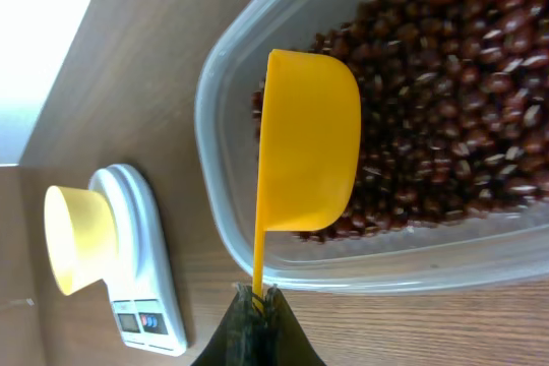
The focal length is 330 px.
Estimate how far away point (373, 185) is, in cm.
14.1
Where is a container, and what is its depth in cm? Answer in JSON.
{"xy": [530, 244], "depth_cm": 7.8}
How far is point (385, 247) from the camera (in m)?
0.139
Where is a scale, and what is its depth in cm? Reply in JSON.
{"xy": [130, 265], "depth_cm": 34.6}
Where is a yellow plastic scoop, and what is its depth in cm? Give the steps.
Location: (311, 100)
Endpoints: (258, 172), (354, 179)
Apparent size = √((354 − 258)² + (179 − 172)²) = 96 px
Physical size ≈ 3.1 cm
Distance = focal length × physical size / apparent size = 330 × 3.1 / 96 = 10.7 cm
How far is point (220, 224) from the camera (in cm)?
16.0
